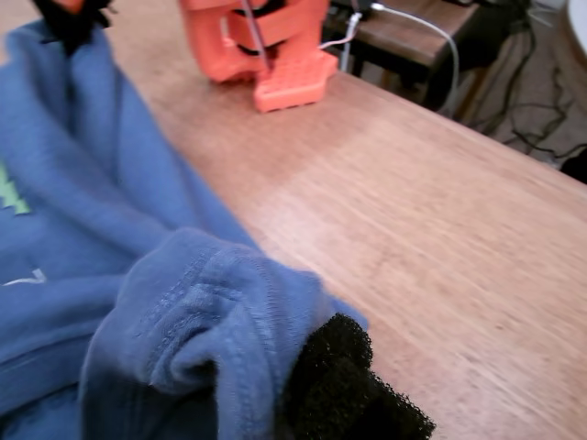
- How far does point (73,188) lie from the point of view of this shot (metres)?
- Looks like 0.124 metres.
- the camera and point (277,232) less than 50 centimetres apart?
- Yes
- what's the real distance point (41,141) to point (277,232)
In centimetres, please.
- The distance is about 11.8 centimetres.
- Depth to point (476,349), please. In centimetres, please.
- About 16.1 centimetres from the camera.
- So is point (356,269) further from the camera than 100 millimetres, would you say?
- Yes
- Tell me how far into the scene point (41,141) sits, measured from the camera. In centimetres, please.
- 12.4 centimetres from the camera.
